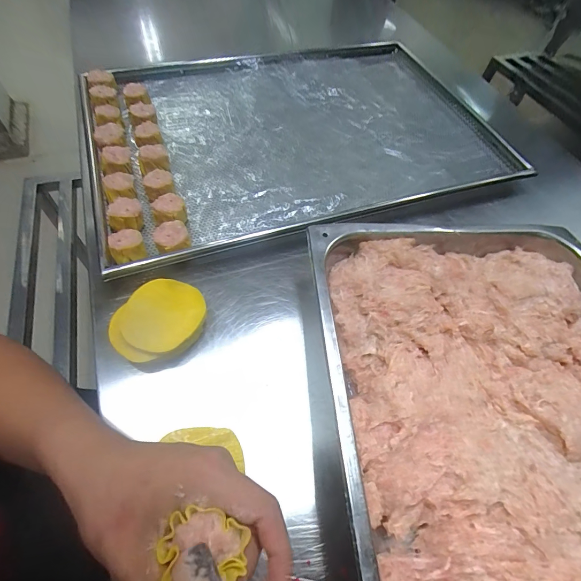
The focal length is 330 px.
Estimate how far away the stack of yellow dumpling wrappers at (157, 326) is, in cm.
33.6
